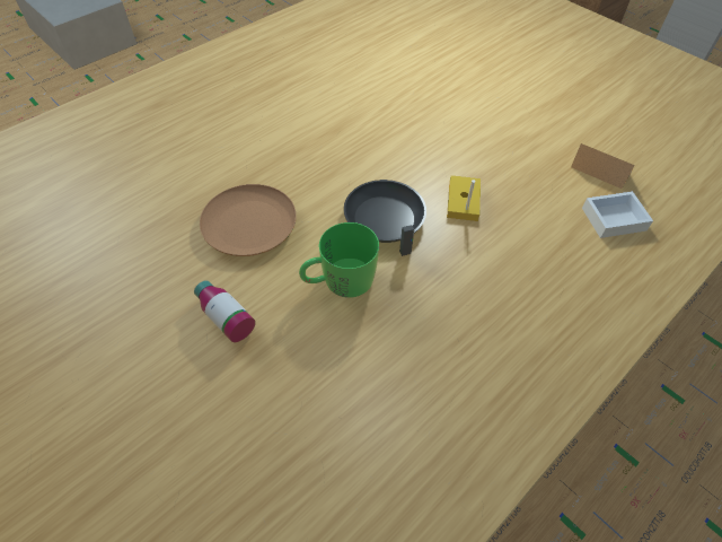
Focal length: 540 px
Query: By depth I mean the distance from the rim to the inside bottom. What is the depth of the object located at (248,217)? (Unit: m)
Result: roughly 0.017 m
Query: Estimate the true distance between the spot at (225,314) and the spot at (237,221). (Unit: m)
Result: roughly 0.227 m
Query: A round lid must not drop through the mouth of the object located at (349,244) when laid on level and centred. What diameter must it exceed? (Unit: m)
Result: roughly 0.090 m
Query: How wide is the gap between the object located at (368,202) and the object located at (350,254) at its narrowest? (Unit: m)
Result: roughly 0.030 m
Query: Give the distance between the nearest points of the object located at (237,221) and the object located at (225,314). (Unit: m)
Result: roughly 0.066 m
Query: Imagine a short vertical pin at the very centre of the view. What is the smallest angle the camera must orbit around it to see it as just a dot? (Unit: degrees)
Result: roughly 37°
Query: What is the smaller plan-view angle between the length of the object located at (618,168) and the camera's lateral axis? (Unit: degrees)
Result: roughly 35°
